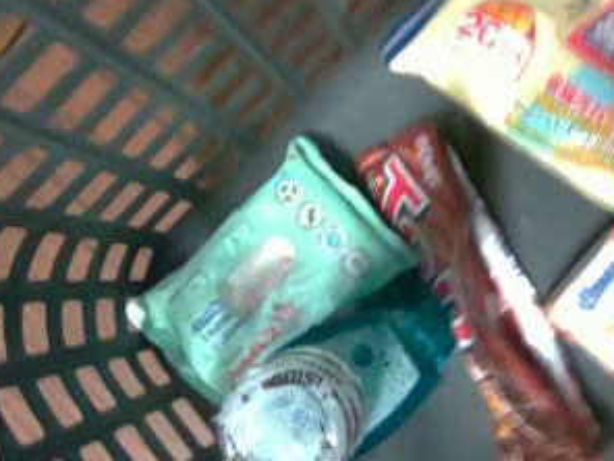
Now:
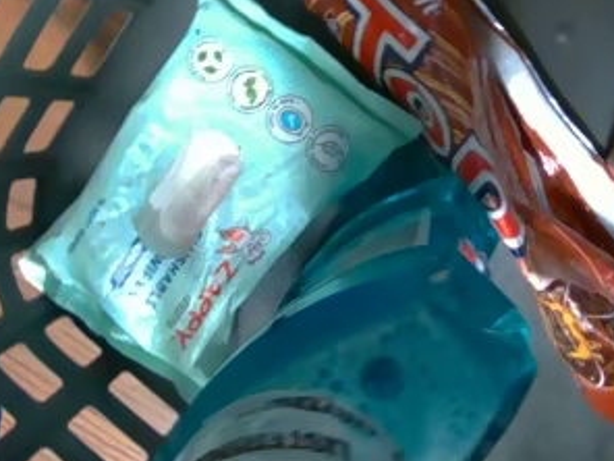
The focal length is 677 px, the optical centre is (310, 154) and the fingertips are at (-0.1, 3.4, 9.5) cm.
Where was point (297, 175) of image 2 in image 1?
[331, 276]
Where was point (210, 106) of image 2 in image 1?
[283, 221]
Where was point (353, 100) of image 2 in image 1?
[377, 234]
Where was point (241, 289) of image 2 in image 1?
[280, 348]
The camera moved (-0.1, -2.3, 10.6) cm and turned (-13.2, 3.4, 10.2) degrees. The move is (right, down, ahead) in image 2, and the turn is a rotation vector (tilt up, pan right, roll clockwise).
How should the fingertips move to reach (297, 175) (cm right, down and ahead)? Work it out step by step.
Same point in image 1: (331, 276)
Lens distortion: small
Without the rotation = (331, 276) rotated by (13.2, -3.4, -10.2) degrees = (298, 117)
Parallax in y = 117 − 175 = -58 px
Pixels from centre = 117 − 154 = -37 px
Depth = (focal length × move down − pixels from centre × move ahead) / parallax = (677 × (-2.3) − (-37) × 10.6) / (-58) = (-1557.1 − (-392.2)) / (-58) = -1164.9 / (-58) = 20.1 cm
Right of the camera = (x − centre x) × depth / focal length = (297 − 310) × 20.1 / 677 = -0.4 cm
Down from the camera = (y − centre y) × depth / focal length = (175 − 154) × 20.1 / 677 = 0.6 cm
Offset = (right, down, depth) − fingertips = (-0.4, 0.6, 20.1) − (-0.1, 3.4, 9.5) = (-0.3, -2.8, 10.6) cm
Between the fingers? no
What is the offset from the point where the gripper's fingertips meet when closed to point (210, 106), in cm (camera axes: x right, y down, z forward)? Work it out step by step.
Same point in image 1: (283, 221)
Lens distortion: small
Without the rotation = (283, 221) rotated by (13.2, -3.4, -10.2) degrees = (241, 72)
Parallax in y = 72 − 106 = -34 px
Pixels from centre = 72 − 154 = -82 px
Depth = (focal length × move down − pixels from centre × move ahead) / parallax = (677 × (-2.3) − (-82) × 10.6) / (-34) = (-1557.1 − (-869.2)) / (-34) = -687.9 / (-34) = 20.2 cm
Right of the camera = (x − centre x) × depth / focal length = (210 − 310) × 20.2 / 677 = -3.0 cm
Down from the camera = (y − centre y) × depth / focal length = (106 − 154) × 20.2 / 677 = -1.4 cm
Offset = (right, down, depth) − fingertips = (-3.0, -1.4, 20.2) − (-0.1, 3.4, 9.5) = (-2.9, -4.8, 10.7) cm
Between the fingers? no
